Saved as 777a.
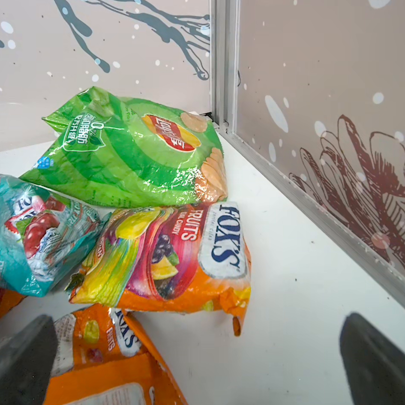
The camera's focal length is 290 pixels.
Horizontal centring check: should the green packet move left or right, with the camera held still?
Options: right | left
right
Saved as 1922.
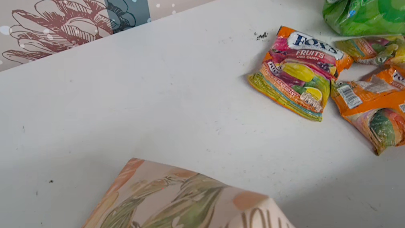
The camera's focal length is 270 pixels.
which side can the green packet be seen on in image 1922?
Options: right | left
right
